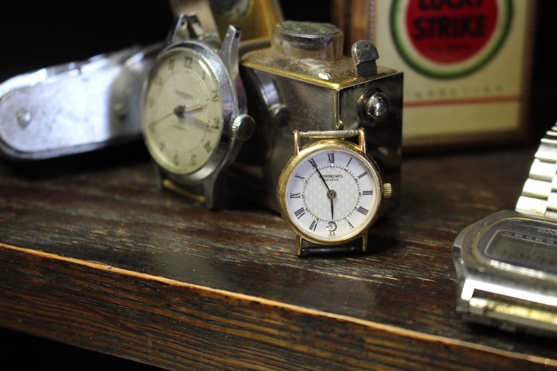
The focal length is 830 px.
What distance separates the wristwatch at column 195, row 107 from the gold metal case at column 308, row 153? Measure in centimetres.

3.9

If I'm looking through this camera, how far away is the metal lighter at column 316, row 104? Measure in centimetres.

18.7

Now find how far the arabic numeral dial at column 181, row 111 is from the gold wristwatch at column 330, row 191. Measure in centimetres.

4.8

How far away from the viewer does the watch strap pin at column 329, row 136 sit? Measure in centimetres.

18.0

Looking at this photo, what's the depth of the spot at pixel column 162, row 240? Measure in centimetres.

19.5

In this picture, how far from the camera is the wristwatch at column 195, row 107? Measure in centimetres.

20.3

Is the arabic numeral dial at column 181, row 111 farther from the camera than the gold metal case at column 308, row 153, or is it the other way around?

arabic numeral dial

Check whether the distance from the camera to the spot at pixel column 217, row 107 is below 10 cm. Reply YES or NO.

NO

